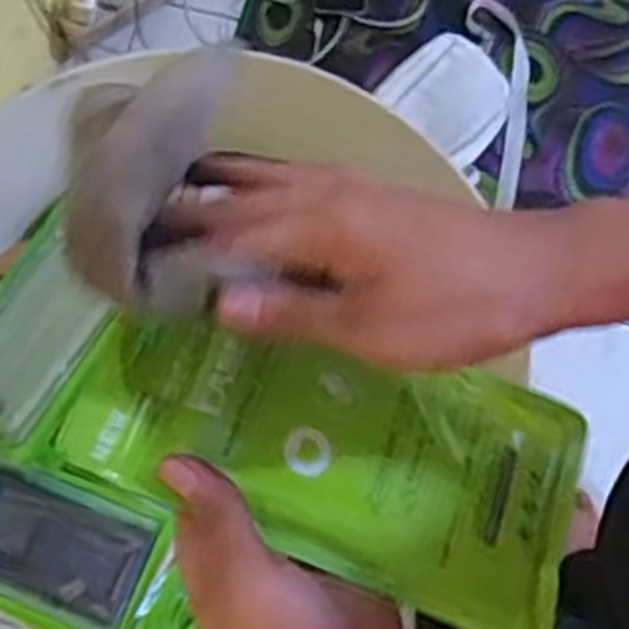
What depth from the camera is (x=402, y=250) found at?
1.177 ft

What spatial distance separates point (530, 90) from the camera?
1.44 metres

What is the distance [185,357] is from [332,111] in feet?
1.19

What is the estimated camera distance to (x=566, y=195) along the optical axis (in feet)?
4.65

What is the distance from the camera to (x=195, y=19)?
1477mm

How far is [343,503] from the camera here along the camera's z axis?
418mm

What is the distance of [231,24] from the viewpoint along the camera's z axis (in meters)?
1.49

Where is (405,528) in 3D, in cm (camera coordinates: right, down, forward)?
(3.7, 8.5, 42.1)

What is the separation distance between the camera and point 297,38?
1.47 meters

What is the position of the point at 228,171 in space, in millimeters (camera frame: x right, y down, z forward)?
(-36, -60, 431)

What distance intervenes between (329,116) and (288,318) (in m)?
0.40

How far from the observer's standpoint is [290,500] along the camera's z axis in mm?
413

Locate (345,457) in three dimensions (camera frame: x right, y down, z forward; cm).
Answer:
(1.3, 5.8, 42.5)

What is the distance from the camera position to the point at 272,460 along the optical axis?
1.369 feet
